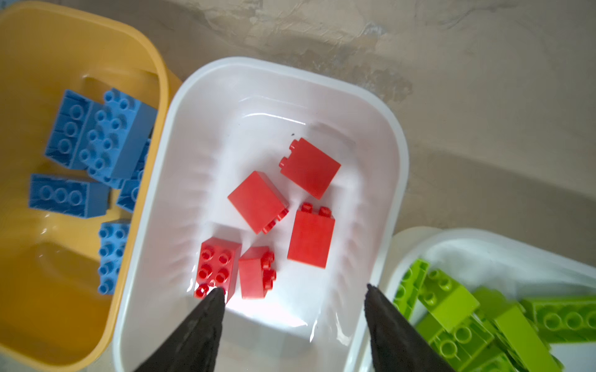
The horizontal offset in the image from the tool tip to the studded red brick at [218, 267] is 3 in left.
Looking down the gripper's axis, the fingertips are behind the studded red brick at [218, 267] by 3 in.
